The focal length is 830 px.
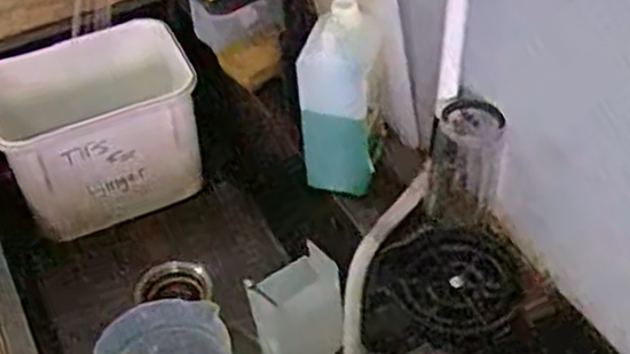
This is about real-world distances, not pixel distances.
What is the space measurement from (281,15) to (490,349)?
0.55 m

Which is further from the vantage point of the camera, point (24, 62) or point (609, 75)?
point (24, 62)

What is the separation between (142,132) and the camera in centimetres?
108.9

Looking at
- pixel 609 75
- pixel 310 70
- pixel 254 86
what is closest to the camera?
pixel 609 75

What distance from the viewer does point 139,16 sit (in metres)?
1.23

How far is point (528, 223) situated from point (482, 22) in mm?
197

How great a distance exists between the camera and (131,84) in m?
1.25

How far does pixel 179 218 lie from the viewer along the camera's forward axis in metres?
1.24

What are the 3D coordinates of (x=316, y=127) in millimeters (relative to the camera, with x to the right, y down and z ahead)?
(2, -53, 894)

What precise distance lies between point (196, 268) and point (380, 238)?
35.1 centimetres

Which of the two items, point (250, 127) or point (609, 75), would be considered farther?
point (250, 127)

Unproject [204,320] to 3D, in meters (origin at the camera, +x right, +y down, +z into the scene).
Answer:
(-0.113, 0.147, 0.846)

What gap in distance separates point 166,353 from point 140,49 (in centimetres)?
54.1

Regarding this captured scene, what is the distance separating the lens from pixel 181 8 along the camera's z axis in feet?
4.08

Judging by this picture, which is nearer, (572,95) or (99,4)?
(572,95)

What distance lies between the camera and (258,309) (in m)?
0.86

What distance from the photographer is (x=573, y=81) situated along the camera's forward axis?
719 millimetres

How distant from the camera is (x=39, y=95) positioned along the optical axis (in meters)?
1.21

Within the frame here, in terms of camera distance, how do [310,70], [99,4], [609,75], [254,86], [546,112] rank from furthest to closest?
[99,4] > [254,86] > [310,70] > [546,112] > [609,75]

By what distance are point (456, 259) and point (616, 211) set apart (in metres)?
0.18

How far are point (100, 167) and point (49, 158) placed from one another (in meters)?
0.07

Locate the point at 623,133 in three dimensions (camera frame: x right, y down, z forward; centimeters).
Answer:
(24.6, -3.5, 67.4)

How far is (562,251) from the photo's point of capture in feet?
2.57
